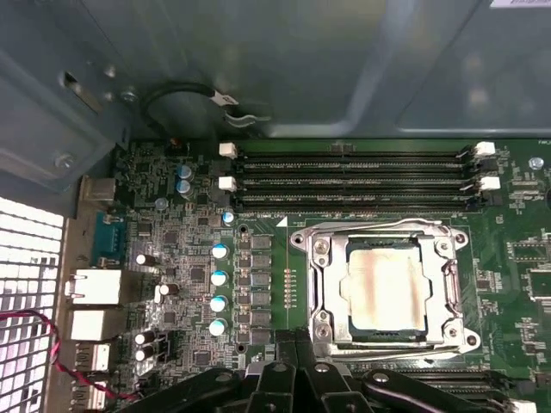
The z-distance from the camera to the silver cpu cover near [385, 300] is 18.3 centimetres.
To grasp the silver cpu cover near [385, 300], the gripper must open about 8.3 centimetres.
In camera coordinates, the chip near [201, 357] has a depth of 18.6 centimetres.
